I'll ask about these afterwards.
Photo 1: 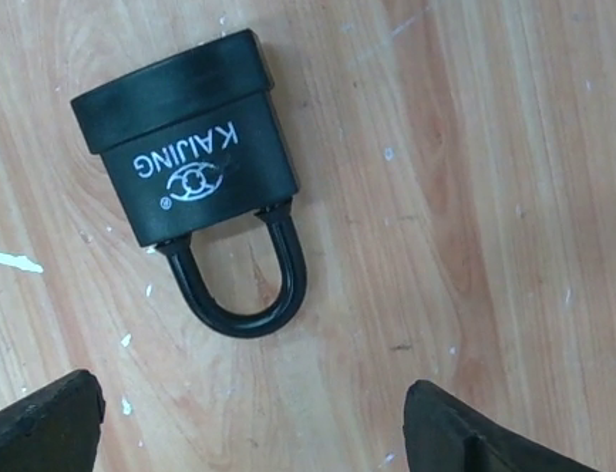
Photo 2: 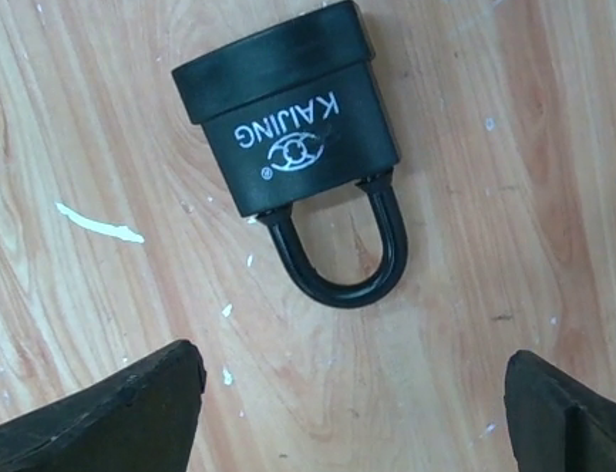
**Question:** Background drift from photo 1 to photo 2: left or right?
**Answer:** right

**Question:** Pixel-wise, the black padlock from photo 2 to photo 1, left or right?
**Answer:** left

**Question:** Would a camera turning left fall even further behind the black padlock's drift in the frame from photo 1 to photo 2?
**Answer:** yes

